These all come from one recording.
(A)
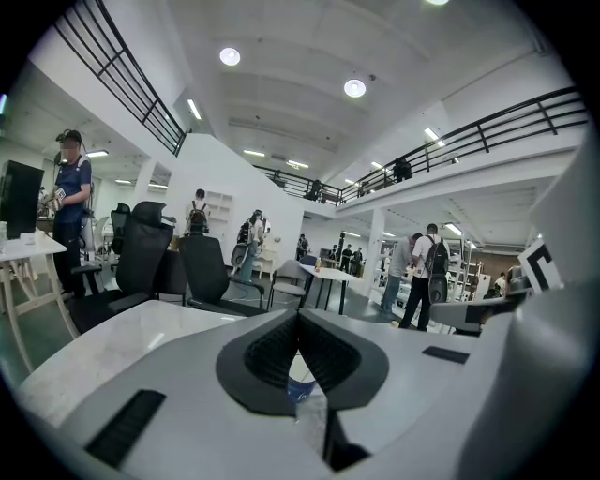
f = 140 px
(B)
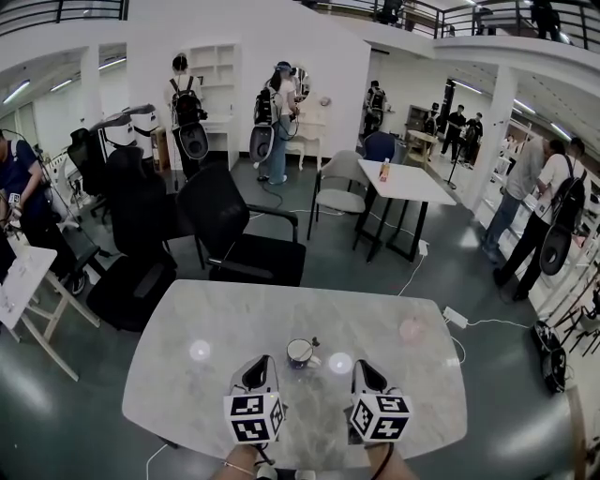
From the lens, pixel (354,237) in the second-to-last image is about 556 cm away.
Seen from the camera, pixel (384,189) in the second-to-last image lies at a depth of 283 cm.
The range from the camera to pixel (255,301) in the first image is 207 cm.
